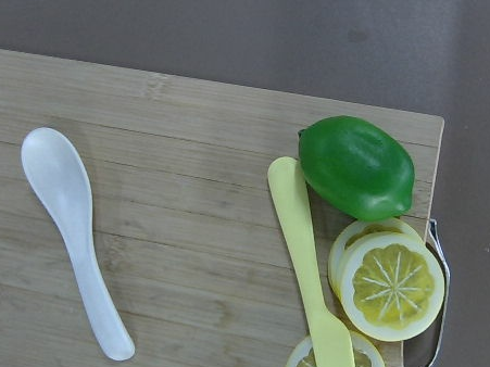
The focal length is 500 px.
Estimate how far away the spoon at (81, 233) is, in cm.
30.4
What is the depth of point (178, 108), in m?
0.326
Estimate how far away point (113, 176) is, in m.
0.323
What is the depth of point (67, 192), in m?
0.310
